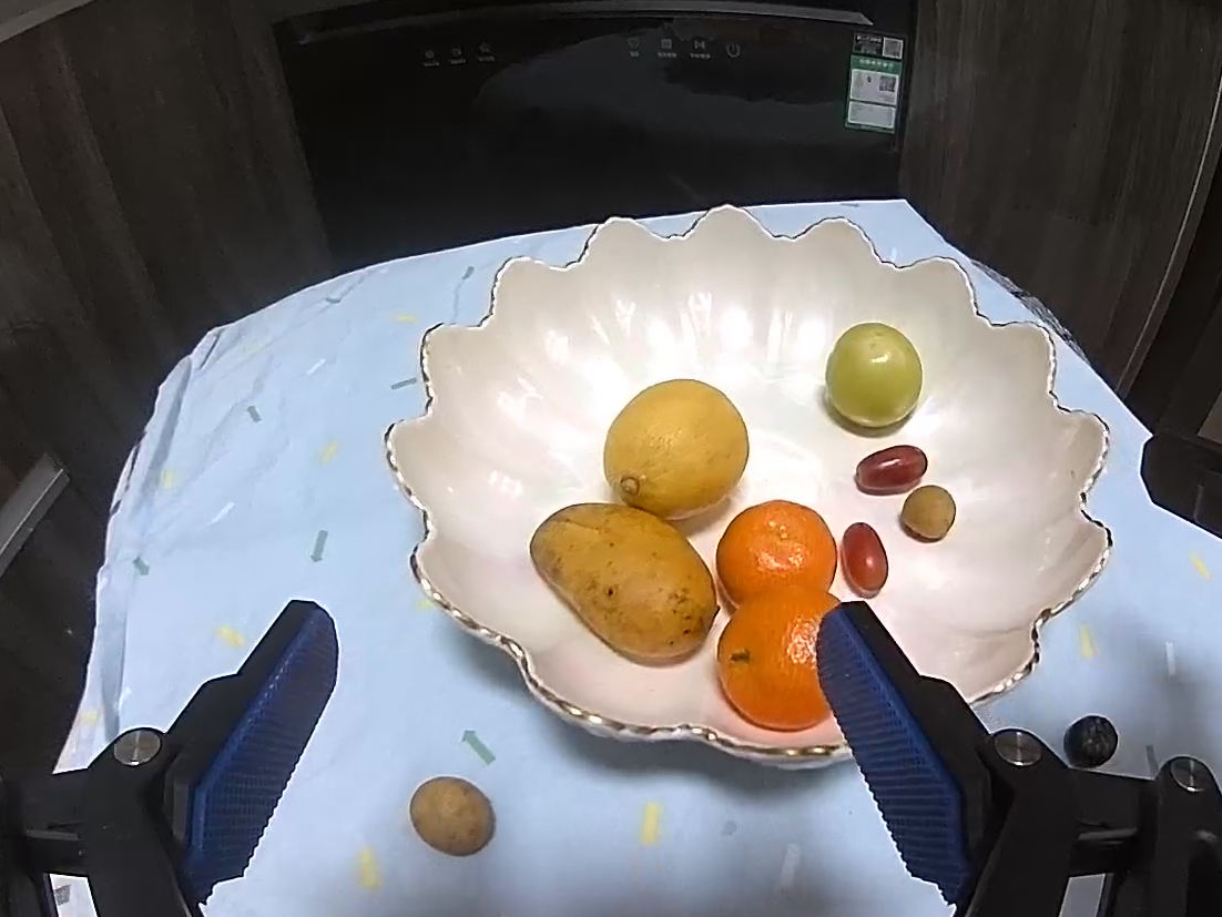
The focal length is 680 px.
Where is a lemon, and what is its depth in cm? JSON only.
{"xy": [676, 448], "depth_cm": 24.8}
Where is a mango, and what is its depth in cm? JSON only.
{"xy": [624, 581], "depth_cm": 22.1}
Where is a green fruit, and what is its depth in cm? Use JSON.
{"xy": [874, 376], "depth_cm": 28.6}
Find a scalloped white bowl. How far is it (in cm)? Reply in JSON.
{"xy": [1007, 648], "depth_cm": 17.1}
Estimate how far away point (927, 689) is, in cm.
8.2
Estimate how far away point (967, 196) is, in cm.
50.9
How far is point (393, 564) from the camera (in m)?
0.281
